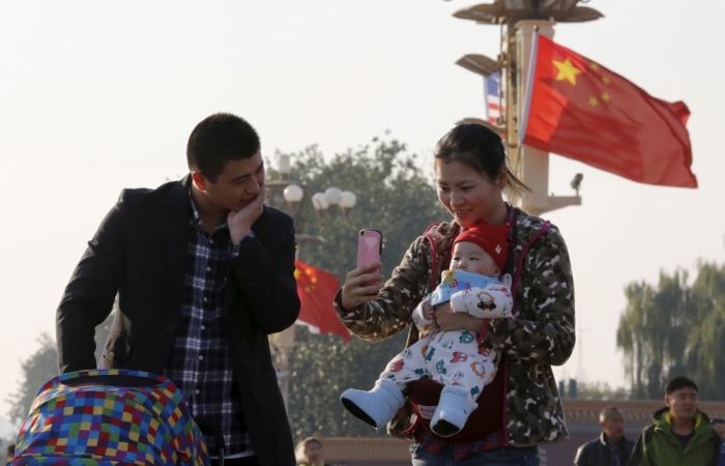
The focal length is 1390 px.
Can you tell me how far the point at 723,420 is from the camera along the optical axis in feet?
42.5

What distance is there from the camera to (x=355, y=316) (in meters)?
4.59

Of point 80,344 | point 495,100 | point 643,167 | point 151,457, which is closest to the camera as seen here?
point 151,457

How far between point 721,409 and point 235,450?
114ft

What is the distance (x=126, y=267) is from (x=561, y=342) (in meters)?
1.67

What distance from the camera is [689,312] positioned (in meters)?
56.2

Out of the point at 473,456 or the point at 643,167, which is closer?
the point at 473,456

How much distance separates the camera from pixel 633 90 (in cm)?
1475

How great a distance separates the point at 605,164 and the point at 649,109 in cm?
77

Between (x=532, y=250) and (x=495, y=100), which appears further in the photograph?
(x=495, y=100)

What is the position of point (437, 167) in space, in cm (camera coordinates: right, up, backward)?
(25, 22, -461)

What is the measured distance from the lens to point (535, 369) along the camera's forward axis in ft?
14.6

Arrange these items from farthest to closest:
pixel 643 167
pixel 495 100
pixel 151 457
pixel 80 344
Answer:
1. pixel 495 100
2. pixel 643 167
3. pixel 80 344
4. pixel 151 457

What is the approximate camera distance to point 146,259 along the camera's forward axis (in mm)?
5062

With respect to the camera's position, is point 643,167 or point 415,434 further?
point 643,167

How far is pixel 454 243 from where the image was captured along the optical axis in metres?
4.62

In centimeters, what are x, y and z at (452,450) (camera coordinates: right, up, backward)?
(29, -70, -445)

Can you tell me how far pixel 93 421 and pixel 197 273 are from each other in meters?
1.15

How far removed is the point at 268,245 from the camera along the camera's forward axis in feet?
16.9

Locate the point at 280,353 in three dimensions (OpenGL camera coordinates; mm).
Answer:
(-1460, -2140, -24734)

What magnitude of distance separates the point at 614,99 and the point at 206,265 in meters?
10.4

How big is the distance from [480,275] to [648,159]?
1035cm

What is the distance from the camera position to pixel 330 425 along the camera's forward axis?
170ft
